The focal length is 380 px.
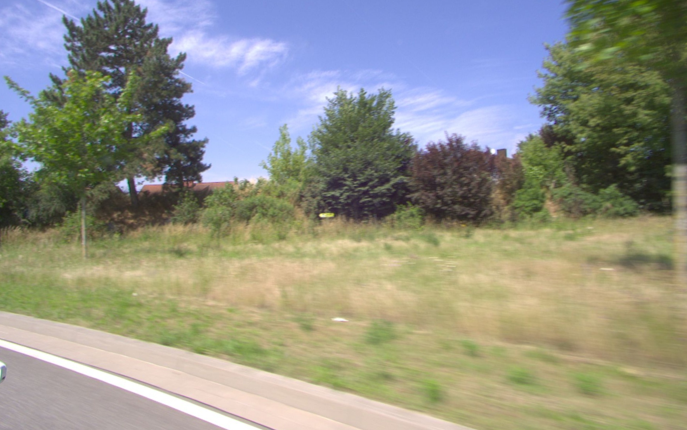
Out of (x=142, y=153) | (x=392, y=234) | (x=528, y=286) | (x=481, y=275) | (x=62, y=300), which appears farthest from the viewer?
(x=142, y=153)

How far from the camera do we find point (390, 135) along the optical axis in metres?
23.1

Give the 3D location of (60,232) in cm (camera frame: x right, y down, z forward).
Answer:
(-1525, 91, 2051)

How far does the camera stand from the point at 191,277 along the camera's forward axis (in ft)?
23.9

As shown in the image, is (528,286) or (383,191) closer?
(528,286)

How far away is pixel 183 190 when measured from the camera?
72.2 feet

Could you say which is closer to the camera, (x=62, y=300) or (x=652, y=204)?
(x=62, y=300)

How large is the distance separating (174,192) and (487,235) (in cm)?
1729

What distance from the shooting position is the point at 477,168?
19343 mm

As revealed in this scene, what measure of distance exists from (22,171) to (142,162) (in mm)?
9469

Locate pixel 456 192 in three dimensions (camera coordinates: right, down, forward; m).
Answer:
(5.65, -1.06, 19.10)

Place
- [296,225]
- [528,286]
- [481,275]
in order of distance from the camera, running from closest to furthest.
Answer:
[528,286] → [481,275] → [296,225]

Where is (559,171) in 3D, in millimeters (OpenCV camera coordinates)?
(13688, -2649, 24174)

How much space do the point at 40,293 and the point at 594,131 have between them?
2514 centimetres

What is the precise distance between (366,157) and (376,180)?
154 cm

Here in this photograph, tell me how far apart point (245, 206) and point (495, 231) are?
12.9m

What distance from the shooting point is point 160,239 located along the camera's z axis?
721 inches

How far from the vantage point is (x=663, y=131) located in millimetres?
19411

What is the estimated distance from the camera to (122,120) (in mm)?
12247

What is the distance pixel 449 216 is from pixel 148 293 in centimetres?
1557

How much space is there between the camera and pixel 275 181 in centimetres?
2350

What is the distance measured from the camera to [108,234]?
20000mm

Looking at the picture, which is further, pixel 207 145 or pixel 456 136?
pixel 207 145
